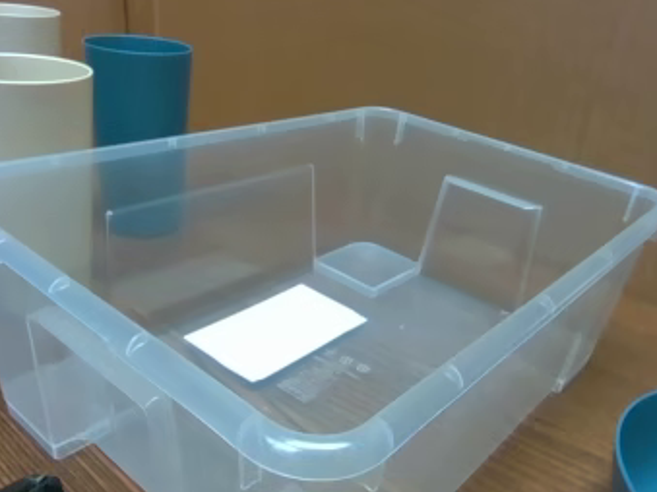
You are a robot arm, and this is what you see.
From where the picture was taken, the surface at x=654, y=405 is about 32.9 cm away.
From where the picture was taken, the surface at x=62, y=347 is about 27.5 cm away.
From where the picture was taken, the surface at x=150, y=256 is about 43.1 cm away.
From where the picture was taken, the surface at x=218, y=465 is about 20.8 cm away.
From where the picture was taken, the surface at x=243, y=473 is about 19.6 cm away.
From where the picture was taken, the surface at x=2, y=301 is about 30.2 cm away.
